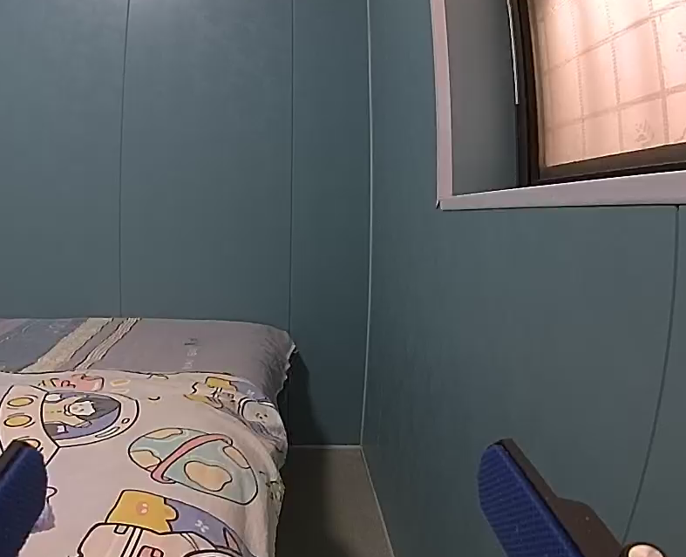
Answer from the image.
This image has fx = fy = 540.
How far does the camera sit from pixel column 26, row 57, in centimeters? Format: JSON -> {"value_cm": 162}
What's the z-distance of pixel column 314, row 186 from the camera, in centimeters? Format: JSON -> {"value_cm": 179}
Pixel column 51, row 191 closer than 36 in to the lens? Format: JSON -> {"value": false}
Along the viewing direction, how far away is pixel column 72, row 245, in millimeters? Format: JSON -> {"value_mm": 1723}
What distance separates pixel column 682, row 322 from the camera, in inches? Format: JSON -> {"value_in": 13}
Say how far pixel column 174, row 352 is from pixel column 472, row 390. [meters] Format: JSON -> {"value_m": 0.82}
